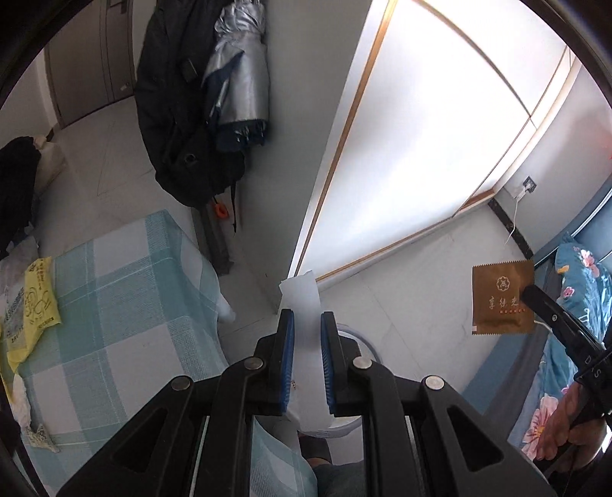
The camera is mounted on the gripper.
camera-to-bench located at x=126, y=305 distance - 6.7 inches.
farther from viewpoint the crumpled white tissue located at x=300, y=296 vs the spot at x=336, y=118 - The spot at x=336, y=118.
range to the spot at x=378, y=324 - 26.4 inches.
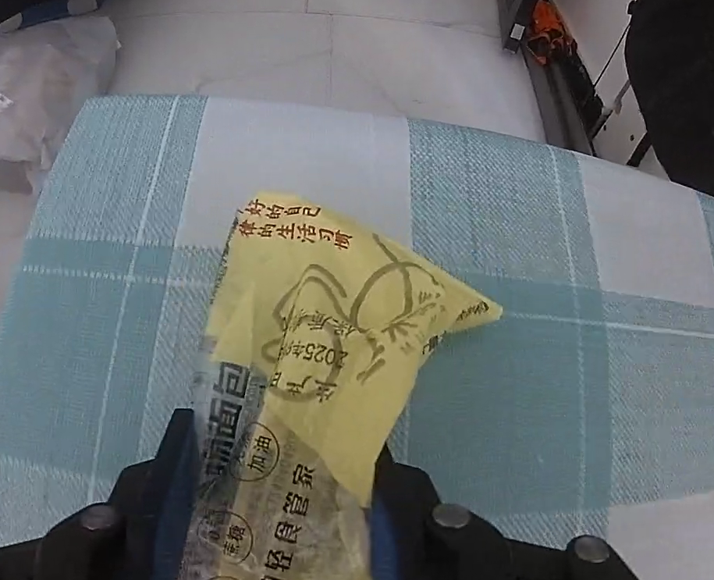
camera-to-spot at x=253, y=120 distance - 6.4 inches.
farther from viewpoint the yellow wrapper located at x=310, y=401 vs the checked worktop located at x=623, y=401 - The checked worktop.
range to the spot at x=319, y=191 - 6.0 inches.
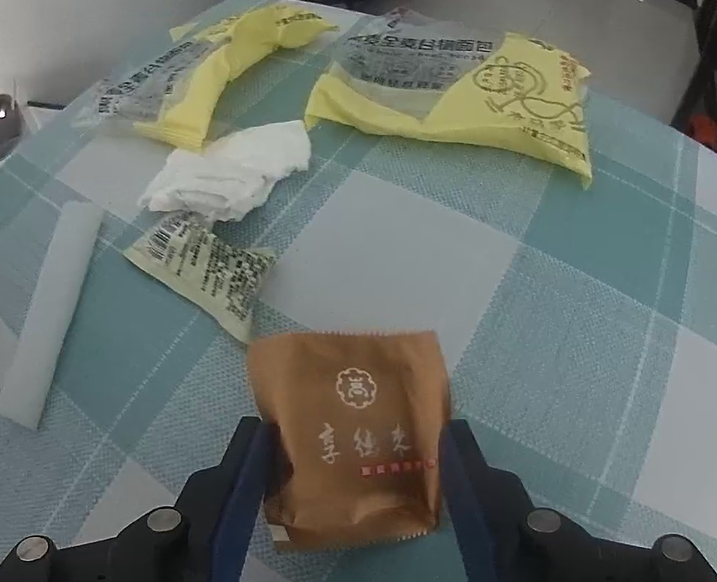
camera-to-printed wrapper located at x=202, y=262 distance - 6.1 inches.
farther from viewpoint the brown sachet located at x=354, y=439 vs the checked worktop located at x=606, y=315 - The checked worktop.
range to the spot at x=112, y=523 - 4.7 inches.
